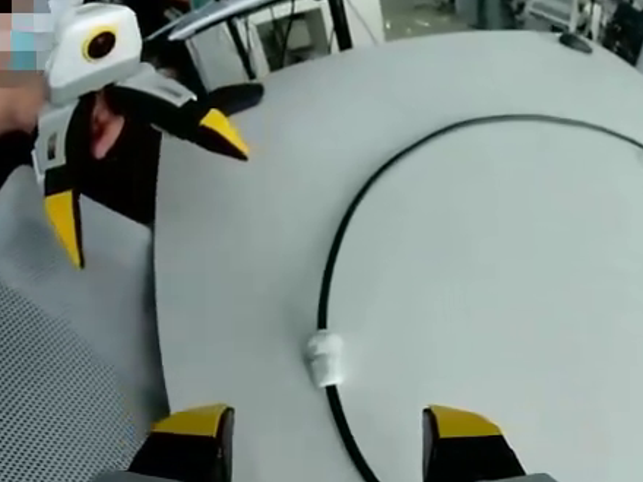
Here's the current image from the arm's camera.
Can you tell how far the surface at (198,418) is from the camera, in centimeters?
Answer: about 8.5 centimeters
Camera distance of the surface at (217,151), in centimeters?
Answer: about 22.6 centimeters
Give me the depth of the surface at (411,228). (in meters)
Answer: about 0.228 meters
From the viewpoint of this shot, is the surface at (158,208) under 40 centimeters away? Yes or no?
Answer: yes
